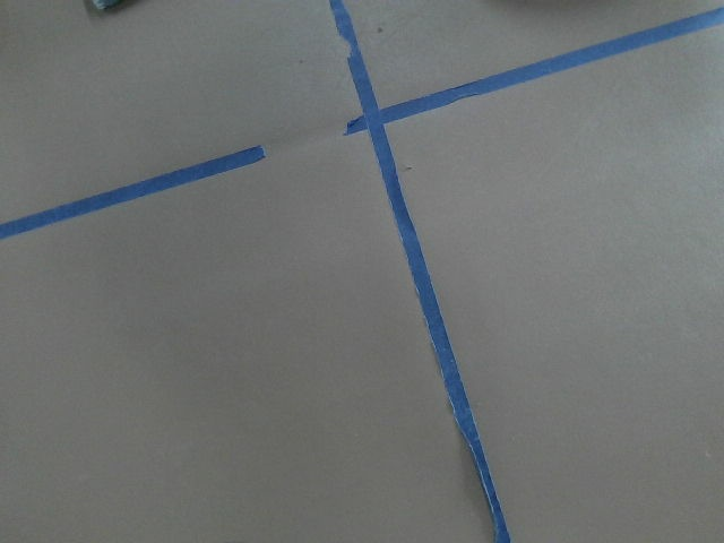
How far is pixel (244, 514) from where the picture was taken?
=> Approximately 0.30 metres
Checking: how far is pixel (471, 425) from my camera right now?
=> Approximately 0.30 metres
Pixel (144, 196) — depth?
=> Approximately 0.33 metres
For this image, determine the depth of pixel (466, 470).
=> Approximately 0.29 metres
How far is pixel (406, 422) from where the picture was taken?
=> Approximately 0.30 metres
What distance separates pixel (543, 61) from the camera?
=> Approximately 0.33 metres
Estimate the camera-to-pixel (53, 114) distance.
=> Approximately 0.34 metres
